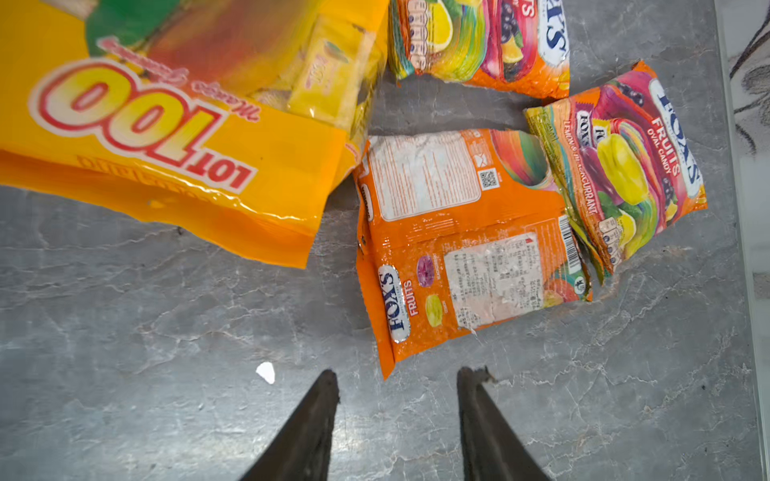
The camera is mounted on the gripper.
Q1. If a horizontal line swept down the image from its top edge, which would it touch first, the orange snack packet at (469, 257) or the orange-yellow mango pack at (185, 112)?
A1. the orange-yellow mango pack

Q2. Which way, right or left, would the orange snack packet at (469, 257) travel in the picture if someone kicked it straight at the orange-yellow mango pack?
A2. left

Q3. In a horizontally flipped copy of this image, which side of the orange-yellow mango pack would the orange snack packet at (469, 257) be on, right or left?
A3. left

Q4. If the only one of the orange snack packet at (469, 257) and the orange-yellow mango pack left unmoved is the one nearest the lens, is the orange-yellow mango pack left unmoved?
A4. yes

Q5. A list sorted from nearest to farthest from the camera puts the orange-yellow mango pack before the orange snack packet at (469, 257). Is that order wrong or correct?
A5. correct

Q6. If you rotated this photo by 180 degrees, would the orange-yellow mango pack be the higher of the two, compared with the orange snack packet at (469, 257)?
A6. no

